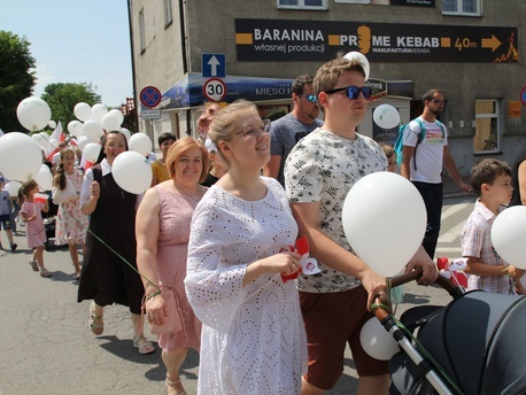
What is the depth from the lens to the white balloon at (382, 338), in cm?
233.2
